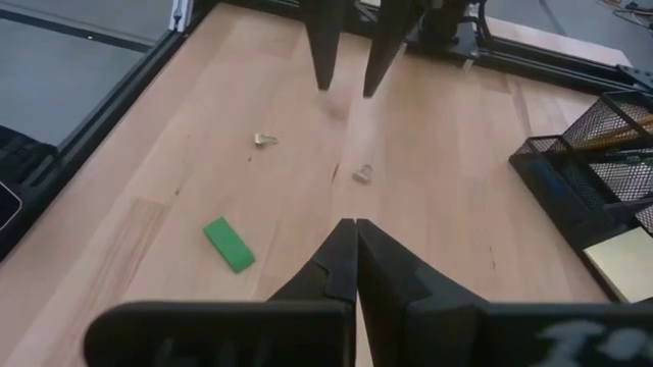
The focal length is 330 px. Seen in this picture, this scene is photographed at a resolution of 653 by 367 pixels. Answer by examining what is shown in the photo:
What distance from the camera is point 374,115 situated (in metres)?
0.413

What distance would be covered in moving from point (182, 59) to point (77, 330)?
321 mm

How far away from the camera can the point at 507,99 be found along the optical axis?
0.483 meters

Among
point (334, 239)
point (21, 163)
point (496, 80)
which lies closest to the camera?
point (334, 239)

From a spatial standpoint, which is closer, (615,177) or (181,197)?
(181,197)

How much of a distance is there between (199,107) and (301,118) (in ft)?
0.379

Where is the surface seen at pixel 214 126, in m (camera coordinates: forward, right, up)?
(0.359, -0.120, 0.058)

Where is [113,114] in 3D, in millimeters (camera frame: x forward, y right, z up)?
(343, -221, 69)

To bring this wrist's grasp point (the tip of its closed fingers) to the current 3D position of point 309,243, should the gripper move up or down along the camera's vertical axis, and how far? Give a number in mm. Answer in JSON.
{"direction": "down", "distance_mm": 37}

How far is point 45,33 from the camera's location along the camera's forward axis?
1592mm

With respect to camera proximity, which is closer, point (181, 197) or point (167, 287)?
point (167, 287)

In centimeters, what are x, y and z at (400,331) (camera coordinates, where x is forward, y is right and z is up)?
(6.3, 1.4, -2.9)

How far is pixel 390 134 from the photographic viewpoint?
1.303 feet

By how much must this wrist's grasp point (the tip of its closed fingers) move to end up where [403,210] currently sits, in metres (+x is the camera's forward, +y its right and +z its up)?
(0.224, 0.068, -0.012)

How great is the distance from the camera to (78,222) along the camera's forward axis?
0.892 ft

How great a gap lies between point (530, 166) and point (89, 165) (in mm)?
463

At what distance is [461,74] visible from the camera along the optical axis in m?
0.502

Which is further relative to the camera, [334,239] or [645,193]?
[645,193]

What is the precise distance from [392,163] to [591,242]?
0.212 metres

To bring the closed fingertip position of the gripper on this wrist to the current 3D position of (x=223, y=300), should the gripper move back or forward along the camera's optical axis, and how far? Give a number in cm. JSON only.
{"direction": "forward", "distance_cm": 14.5}

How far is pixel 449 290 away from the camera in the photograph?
62 mm

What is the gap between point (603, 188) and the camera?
0.362m

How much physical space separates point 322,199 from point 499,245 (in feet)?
0.593

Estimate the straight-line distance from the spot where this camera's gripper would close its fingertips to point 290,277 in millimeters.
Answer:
180

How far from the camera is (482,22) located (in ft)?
1.713

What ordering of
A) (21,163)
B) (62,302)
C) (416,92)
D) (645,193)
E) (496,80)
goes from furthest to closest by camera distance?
(496,80) > (416,92) > (645,193) > (21,163) > (62,302)

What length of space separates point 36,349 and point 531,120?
1.876ft
